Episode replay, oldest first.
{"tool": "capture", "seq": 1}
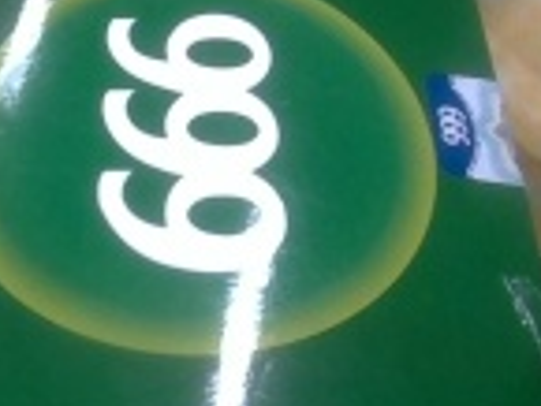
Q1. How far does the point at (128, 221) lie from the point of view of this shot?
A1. 7.6 cm.

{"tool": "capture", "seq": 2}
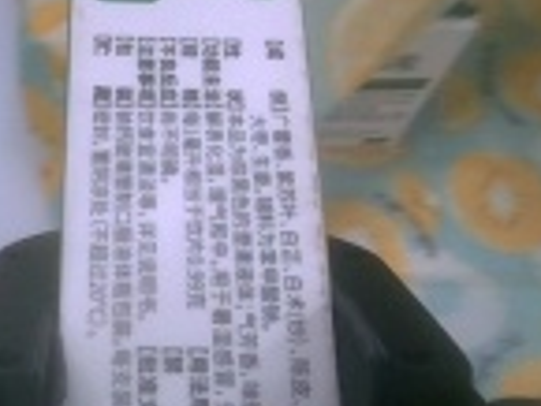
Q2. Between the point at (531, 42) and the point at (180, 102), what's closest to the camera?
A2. The point at (180, 102).

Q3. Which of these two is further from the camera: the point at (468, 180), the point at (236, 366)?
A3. The point at (468, 180).

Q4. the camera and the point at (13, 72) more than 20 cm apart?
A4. Yep.

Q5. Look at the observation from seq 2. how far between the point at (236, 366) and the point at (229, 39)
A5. 3.6 cm.

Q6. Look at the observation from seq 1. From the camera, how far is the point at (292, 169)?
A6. 8.1 cm.

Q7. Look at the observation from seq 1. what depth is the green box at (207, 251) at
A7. 7.5 cm.

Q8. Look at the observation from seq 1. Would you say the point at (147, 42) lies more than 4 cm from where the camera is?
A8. Yep.

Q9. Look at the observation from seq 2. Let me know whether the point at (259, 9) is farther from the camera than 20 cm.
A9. Nope.

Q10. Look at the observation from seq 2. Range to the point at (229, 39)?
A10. 8.8 cm.

